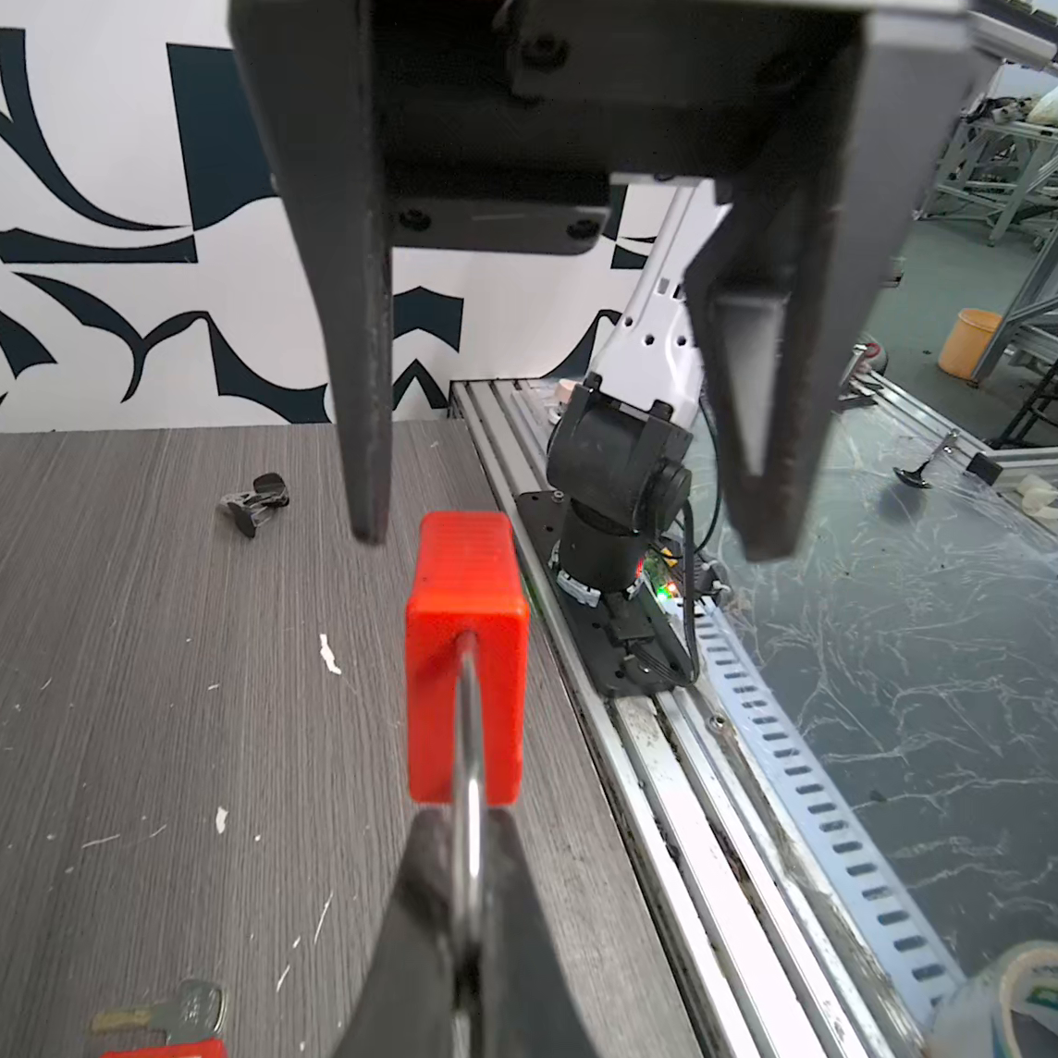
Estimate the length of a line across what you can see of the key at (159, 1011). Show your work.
Physical size ≈ 4.9 cm
Edges: (104, 1011), (223, 1011)
Size in pixels = 223 − 104 = 119 px
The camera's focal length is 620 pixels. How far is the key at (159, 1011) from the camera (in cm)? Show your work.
Depth = focal length × physical size ÷ size in pixels = 620 × 4.9 ÷ 119 = 25.5 cm
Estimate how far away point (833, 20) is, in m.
0.094
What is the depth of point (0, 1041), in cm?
25.0
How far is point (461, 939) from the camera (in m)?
0.068
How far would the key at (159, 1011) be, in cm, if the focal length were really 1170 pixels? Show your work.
Depth = focal length × physical size ÷ size in pixels = 1170 × 4.9 ÷ 119 = 48.2 cm
